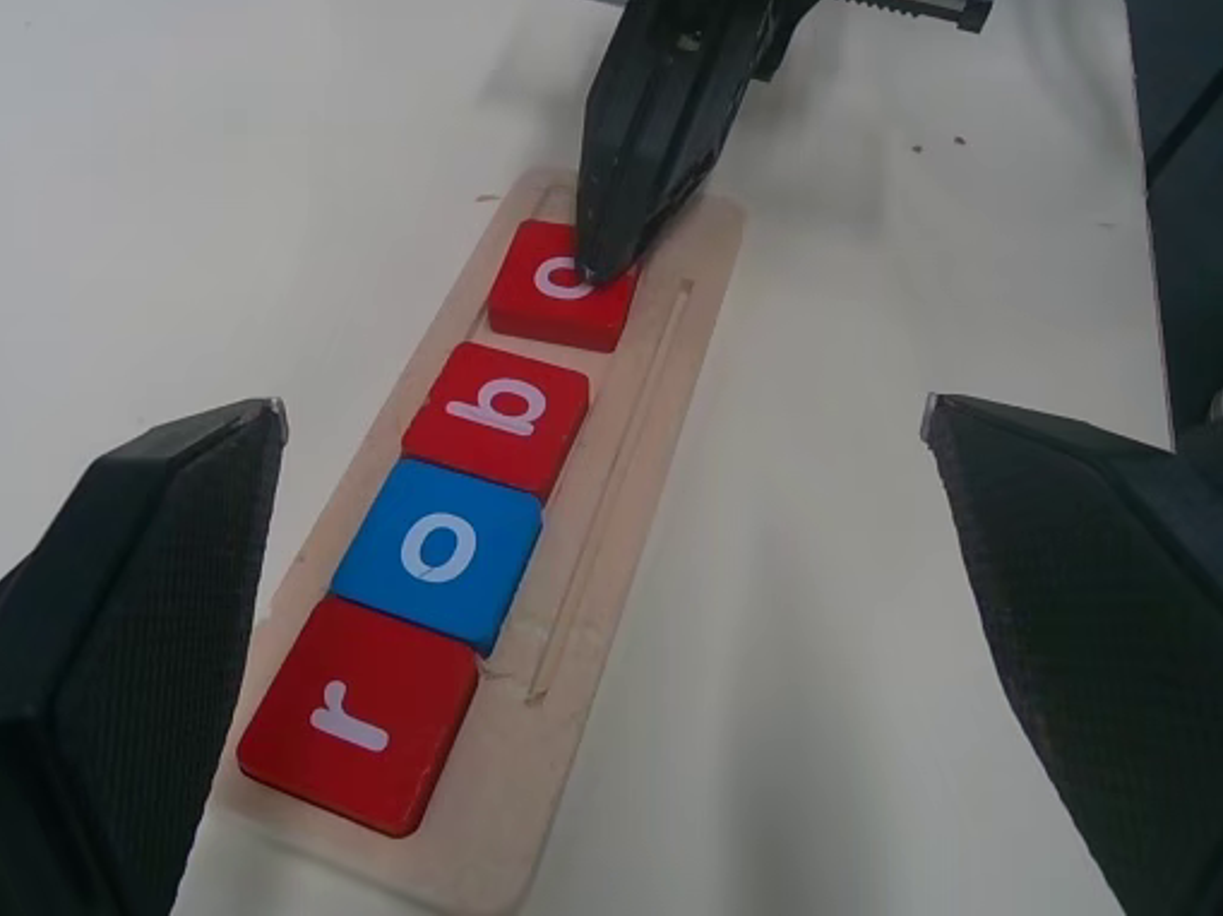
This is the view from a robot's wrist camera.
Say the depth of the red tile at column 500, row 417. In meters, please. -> about 0.190 metres
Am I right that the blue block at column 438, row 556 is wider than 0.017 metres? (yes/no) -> yes
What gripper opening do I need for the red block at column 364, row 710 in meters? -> about 0.031 metres
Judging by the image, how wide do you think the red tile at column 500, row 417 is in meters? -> about 0.031 metres
